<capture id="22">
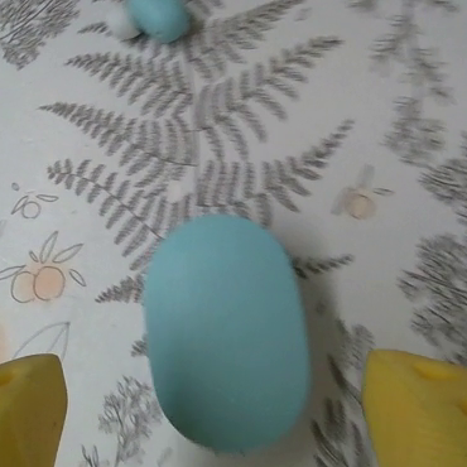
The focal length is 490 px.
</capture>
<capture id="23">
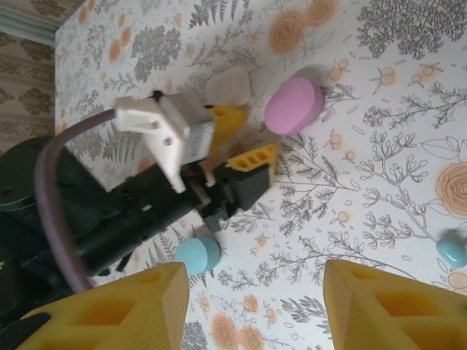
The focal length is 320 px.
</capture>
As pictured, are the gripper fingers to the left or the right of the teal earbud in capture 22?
right
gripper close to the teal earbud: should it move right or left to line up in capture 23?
right
